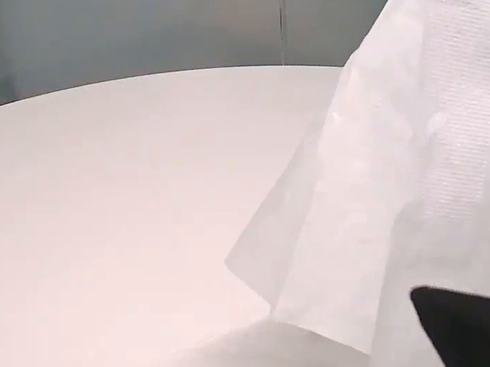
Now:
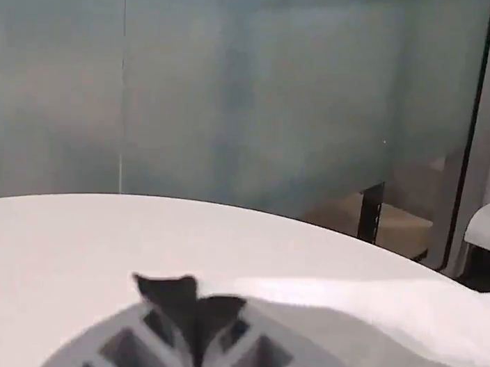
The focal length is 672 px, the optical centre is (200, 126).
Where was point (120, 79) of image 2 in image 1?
out of view
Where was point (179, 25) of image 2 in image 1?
out of view
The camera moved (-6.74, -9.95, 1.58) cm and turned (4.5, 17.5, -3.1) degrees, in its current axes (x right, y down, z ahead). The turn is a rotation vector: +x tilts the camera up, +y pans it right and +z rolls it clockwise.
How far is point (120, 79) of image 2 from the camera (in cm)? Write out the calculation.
Same point in image 1: out of view, so can't triangulate
Estimated depth ≈ 108.3 cm
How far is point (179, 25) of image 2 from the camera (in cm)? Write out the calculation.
Same point in image 1: out of view, so can't triangulate
Estimated depth ≈ 113.5 cm
